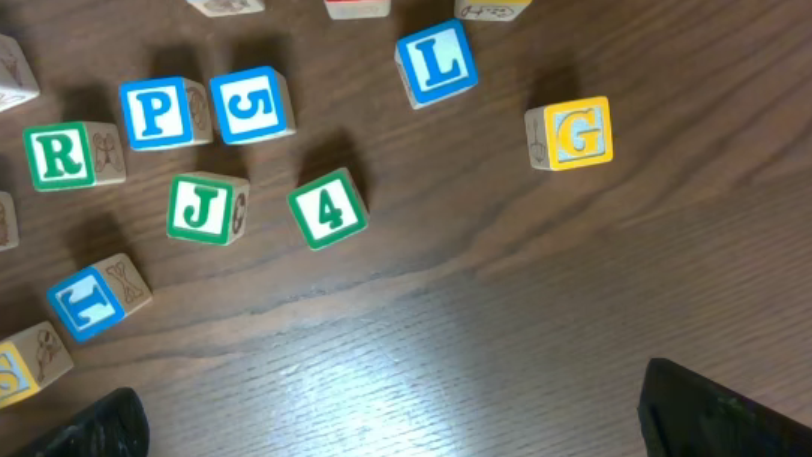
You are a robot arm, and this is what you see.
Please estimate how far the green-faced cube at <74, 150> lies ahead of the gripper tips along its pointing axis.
Approximately 0.148 meters.

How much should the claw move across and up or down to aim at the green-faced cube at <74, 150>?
0.142 meters left and 0.015 meters up.

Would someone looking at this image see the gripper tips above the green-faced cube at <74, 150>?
No.

